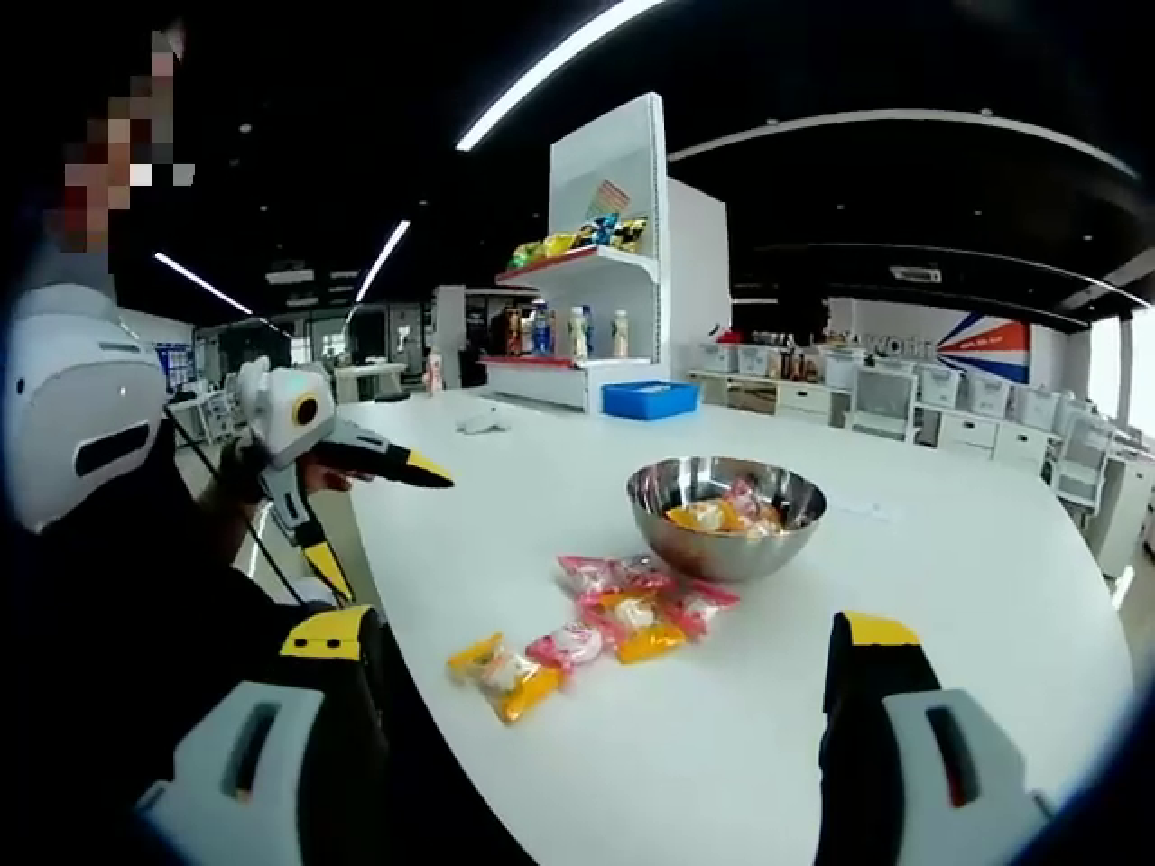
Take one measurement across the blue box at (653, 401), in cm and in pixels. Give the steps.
Physical span ≈ 32.7 cm
Endpoints: (601, 401), (699, 401)
Span in the image = 699 − 601 = 98 px
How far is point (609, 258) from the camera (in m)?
1.14
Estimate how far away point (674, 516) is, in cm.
37.7
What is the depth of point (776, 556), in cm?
27.6
